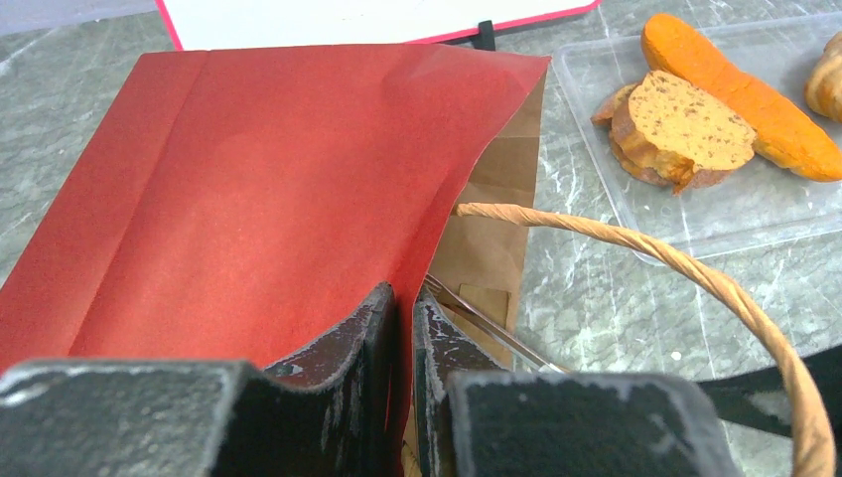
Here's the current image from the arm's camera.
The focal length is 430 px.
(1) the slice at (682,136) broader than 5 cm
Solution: yep
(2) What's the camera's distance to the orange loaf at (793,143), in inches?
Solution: 14.9
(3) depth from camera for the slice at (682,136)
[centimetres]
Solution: 35.6
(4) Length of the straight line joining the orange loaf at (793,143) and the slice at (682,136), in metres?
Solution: 0.117
